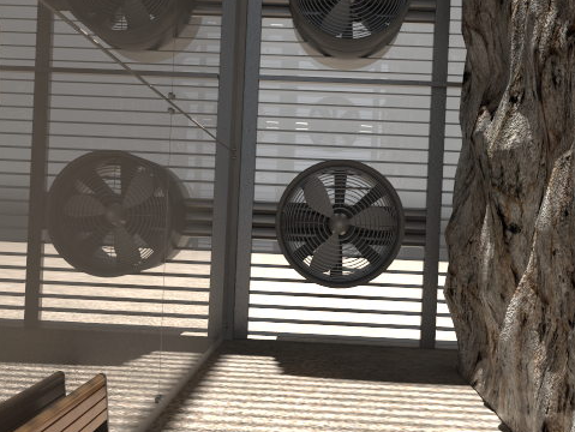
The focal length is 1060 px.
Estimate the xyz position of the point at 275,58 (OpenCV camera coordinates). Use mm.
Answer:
(-168, -2179, 14722)

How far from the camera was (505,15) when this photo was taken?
9856 millimetres

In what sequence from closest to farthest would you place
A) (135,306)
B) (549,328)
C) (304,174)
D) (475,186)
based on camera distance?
1. (135,306)
2. (549,328)
3. (475,186)
4. (304,174)

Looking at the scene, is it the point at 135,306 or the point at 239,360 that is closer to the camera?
the point at 135,306

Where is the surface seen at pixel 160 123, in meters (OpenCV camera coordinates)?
(-0.95, -0.69, 7.89)

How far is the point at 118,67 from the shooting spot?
20.4ft

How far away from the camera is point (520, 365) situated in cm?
796

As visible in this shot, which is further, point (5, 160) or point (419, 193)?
point (419, 193)

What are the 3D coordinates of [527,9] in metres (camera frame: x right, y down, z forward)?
(2.02, -1.74, 9.01)

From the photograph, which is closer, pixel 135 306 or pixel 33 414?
pixel 33 414

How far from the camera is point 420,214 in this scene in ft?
47.6

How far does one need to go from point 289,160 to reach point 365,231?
1427 millimetres

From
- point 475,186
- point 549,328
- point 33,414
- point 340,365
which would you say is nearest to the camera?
point 33,414

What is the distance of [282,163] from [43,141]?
10118 millimetres

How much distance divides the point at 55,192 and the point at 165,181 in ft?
11.0

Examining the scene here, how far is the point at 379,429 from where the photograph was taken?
28.1 ft

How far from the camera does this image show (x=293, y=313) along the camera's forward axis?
14.7 m

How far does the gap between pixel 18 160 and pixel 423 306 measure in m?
10.7

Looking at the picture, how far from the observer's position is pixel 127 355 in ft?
22.8

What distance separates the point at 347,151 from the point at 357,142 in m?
0.19

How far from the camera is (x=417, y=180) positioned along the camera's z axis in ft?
48.0

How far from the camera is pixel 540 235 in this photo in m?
7.63

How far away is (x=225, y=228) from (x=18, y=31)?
9391 millimetres
